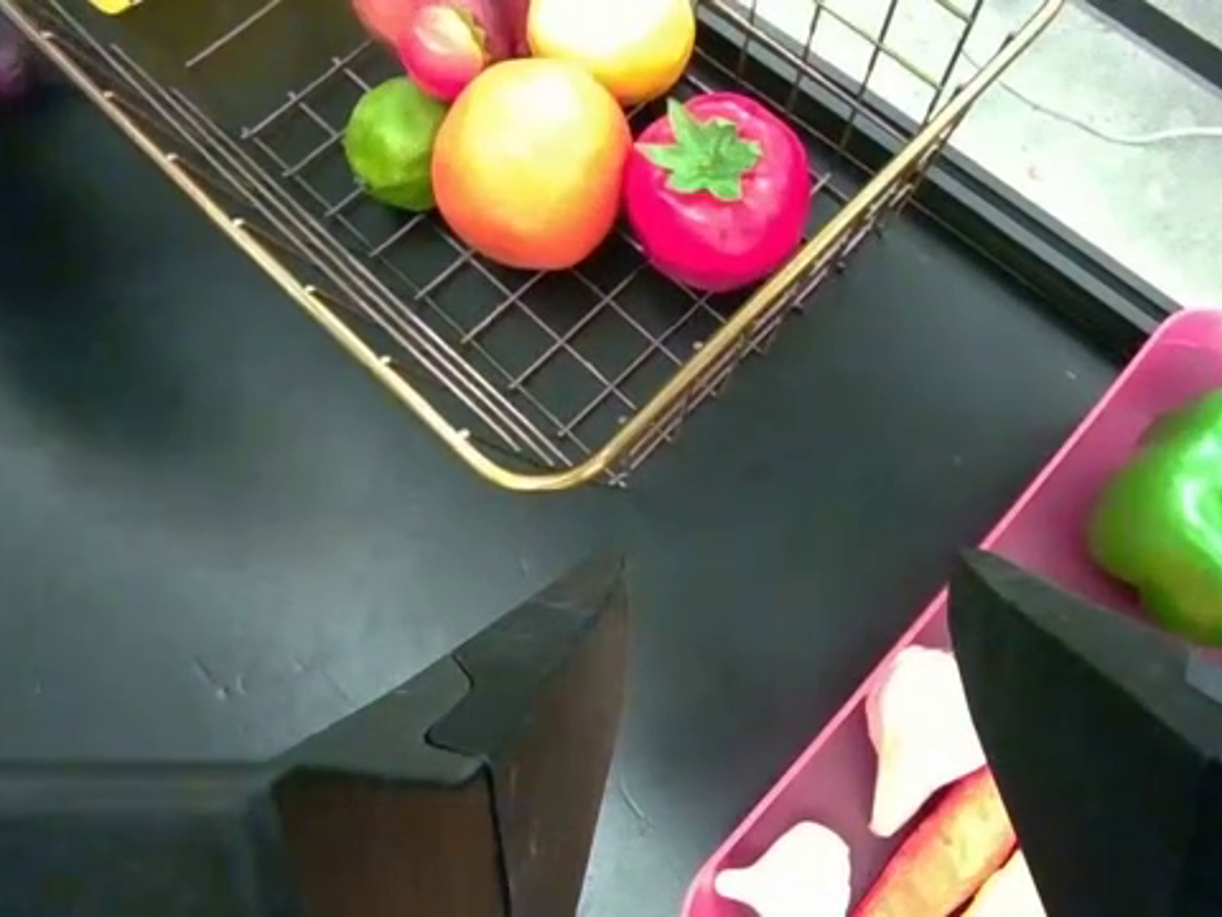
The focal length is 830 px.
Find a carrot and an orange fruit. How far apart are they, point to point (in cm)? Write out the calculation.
Carrot: at (953, 852), depth ≈ 25.6 cm
Orange fruit: at (528, 156), depth ≈ 28.1 cm
Gap across the image ≈ 26.4 cm
Depth gap = 28.1 - 25.6 = 2.5 cm
Total distance = sqrt(gap across the image^2 + depth gap^2) = sqrt(26.4^2 + 2.5^2) = 26.5 cm
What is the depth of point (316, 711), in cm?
29.1
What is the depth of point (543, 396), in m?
0.327
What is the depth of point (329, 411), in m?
0.324
